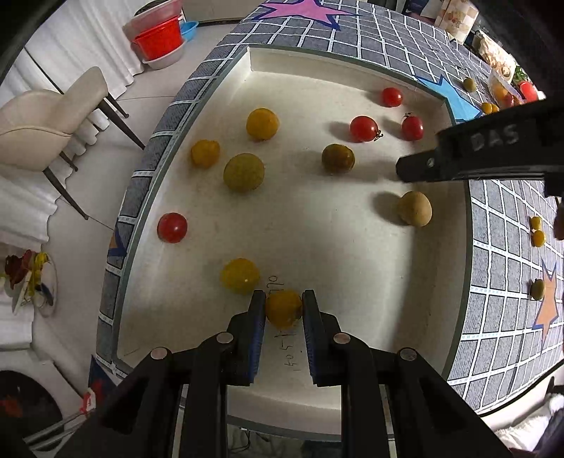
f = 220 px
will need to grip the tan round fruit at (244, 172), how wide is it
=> About 2.6 cm
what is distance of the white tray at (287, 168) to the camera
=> About 14.9 cm
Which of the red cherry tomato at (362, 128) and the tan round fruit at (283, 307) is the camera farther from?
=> The red cherry tomato
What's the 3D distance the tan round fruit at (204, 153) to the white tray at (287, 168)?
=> About 6.0 cm
